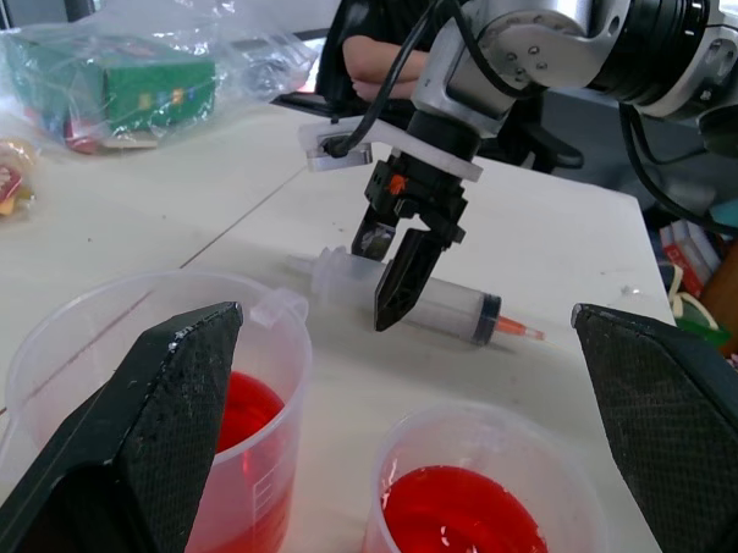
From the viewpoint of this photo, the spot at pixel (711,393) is 6cm away.
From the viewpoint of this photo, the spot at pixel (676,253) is 133cm away.
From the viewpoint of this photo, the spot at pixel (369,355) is 31cm away.
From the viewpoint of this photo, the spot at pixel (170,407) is 7cm away.
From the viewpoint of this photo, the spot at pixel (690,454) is 7cm away.
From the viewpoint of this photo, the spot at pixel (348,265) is 34cm away.
